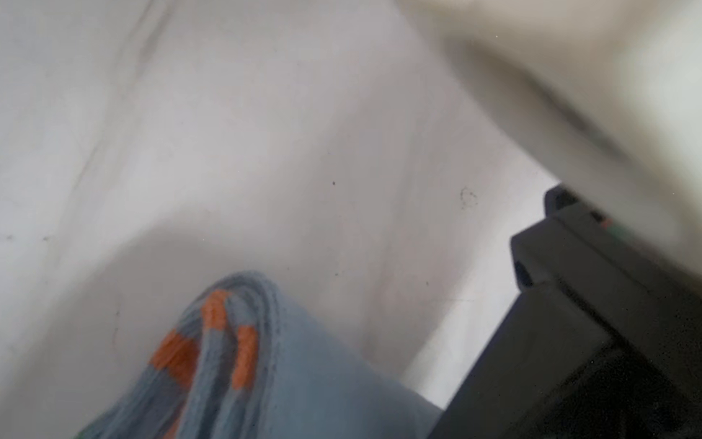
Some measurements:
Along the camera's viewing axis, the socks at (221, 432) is 74 mm out.
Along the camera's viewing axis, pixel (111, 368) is 98 mm out.
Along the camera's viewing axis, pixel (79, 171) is 101 mm out.
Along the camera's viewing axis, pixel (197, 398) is 79 mm out.
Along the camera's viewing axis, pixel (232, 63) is 135 mm out.
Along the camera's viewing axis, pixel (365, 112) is 169 mm out.
